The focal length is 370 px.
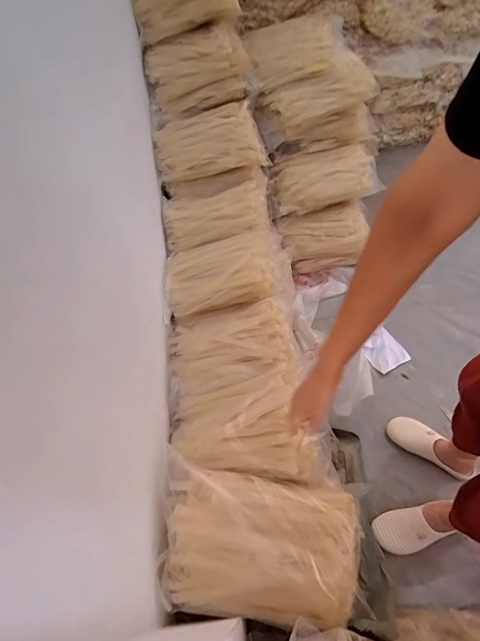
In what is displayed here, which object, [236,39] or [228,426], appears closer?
[228,426]

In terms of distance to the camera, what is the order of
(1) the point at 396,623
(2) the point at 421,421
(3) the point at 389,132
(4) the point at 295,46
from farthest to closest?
(3) the point at 389,132
(4) the point at 295,46
(2) the point at 421,421
(1) the point at 396,623

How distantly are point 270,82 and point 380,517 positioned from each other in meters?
1.408

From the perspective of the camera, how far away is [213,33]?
1227 millimetres

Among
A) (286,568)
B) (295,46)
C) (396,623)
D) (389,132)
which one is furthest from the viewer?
(389,132)

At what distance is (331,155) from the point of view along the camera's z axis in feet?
4.192

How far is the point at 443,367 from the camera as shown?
1.200m

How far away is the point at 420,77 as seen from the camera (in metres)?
1.554

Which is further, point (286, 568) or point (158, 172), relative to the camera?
point (158, 172)

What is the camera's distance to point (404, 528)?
92.6 centimetres

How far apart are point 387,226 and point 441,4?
167.9 cm

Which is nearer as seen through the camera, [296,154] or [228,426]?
[228,426]

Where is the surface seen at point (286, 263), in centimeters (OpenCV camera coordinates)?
(15.7, -19.5, 124.8)

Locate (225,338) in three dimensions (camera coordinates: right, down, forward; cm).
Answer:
(-4.0, 4.8, 99.4)

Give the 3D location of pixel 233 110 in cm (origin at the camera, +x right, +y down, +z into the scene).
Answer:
(-2.2, -70.0, 122.4)

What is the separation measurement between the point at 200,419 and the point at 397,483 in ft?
1.878

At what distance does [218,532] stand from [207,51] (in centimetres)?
142.2

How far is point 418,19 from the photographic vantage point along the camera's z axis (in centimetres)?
144.0

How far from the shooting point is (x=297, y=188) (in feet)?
4.206

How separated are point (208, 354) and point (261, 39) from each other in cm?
111.6

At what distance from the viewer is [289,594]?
2.159 feet

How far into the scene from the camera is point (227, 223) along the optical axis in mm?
1184

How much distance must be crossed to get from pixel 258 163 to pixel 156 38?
1.750 feet
